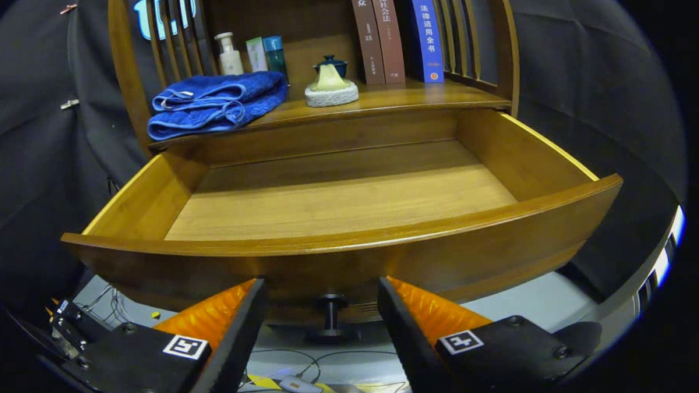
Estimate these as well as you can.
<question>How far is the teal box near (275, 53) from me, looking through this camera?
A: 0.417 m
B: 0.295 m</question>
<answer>A: 0.417 m</answer>
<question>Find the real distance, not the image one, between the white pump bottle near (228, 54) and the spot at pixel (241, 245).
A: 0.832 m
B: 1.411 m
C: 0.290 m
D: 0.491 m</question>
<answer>D: 0.491 m</answer>
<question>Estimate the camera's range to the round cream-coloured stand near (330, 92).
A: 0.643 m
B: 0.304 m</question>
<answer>B: 0.304 m</answer>
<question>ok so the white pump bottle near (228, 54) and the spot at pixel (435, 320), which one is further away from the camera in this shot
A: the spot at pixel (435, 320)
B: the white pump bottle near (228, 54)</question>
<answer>B: the white pump bottle near (228, 54)</answer>
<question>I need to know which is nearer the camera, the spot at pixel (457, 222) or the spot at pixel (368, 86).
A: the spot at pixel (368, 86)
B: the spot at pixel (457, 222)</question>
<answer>B: the spot at pixel (457, 222)</answer>
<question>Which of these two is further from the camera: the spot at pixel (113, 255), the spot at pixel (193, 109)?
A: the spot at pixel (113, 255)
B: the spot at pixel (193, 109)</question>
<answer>B: the spot at pixel (193, 109)</answer>
